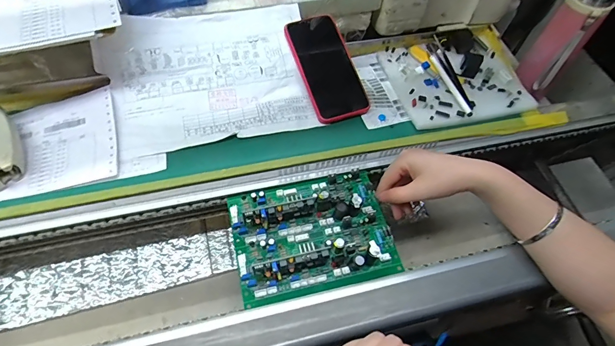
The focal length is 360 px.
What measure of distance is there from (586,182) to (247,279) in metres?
0.575

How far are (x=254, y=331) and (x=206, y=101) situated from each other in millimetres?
303

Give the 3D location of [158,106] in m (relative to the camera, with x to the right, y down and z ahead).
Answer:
(-0.201, -0.090, 0.478)

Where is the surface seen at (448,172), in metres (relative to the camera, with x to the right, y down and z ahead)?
(0.155, 0.000, 0.391)

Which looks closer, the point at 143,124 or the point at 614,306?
the point at 614,306

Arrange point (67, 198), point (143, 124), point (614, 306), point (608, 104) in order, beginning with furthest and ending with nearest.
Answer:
point (608, 104), point (143, 124), point (67, 198), point (614, 306)

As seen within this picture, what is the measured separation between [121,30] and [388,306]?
483mm

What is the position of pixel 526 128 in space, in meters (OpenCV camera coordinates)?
(0.310, -0.063, 0.504)

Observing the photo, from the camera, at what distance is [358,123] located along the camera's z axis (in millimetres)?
492

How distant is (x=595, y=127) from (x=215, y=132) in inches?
21.55

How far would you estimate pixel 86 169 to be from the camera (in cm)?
42.3

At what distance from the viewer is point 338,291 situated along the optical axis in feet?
1.243

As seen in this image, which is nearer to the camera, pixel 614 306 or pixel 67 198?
pixel 614 306

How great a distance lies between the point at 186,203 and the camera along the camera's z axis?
0.425 metres

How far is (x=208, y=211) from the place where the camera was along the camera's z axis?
445 mm

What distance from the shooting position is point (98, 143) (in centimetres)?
44.2

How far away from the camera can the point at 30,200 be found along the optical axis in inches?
15.68

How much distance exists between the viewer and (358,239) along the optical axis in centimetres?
41.2

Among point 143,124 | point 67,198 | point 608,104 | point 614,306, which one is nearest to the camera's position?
point 614,306

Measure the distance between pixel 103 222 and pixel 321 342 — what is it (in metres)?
0.280

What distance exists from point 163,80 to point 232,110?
0.327ft

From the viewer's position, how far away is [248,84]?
499 millimetres

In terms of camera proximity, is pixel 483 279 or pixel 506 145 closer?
pixel 483 279
